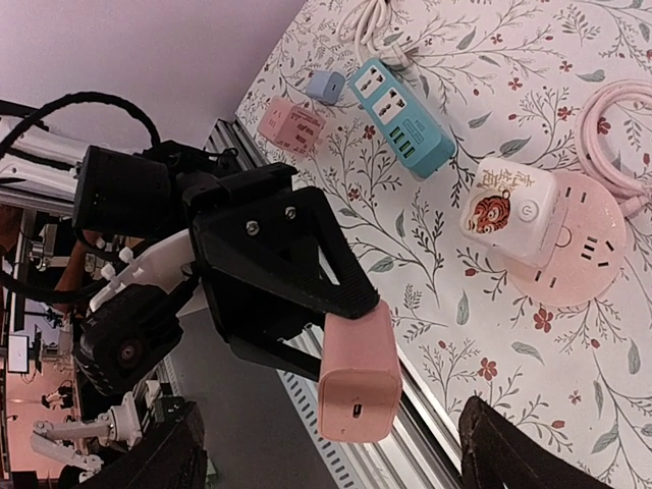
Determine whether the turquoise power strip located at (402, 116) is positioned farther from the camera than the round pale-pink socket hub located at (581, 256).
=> Yes
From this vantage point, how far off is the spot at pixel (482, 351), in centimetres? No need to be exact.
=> 27 centimetres
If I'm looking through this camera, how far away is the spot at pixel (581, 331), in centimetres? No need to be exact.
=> 21 centimetres
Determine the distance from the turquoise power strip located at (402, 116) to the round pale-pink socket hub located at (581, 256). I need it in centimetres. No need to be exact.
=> 21 centimetres
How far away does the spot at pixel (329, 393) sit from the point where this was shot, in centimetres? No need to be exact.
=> 11 centimetres
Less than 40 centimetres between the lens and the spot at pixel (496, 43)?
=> Yes
